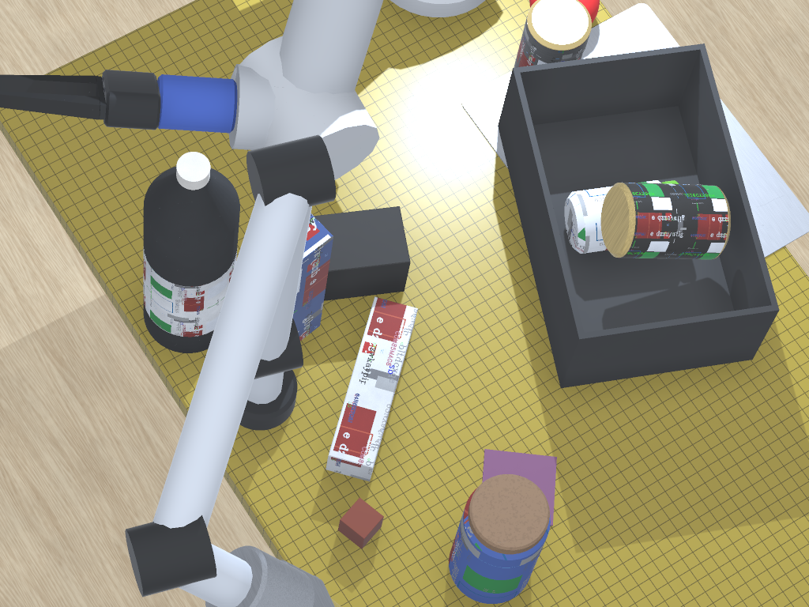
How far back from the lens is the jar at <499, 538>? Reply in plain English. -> Roughly 2.31 metres.
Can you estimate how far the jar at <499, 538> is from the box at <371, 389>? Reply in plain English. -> Looks like 0.25 metres.
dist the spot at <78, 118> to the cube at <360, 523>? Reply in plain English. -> approx 0.53 metres
